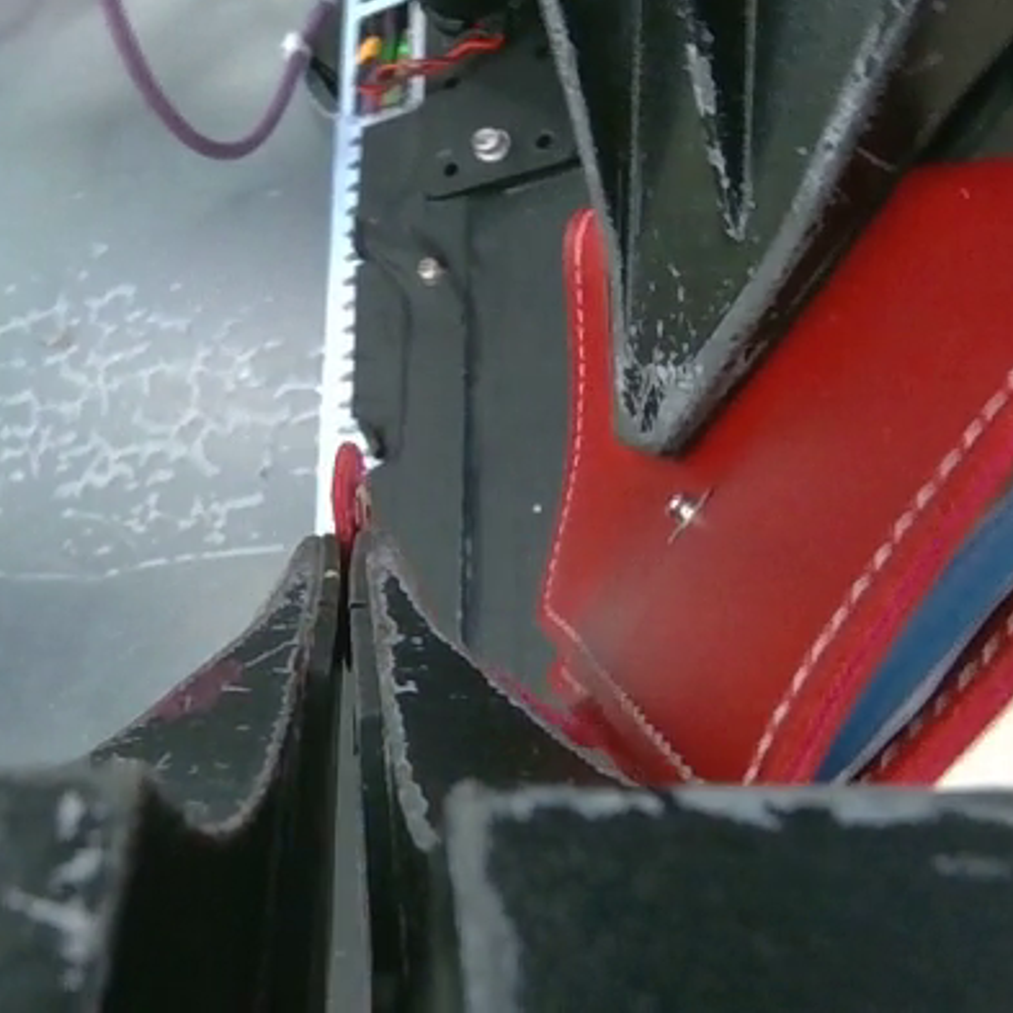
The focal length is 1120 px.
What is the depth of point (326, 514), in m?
0.435
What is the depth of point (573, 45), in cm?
15.3
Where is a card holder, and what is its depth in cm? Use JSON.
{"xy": [820, 581], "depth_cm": 13.1}
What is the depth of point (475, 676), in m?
0.095
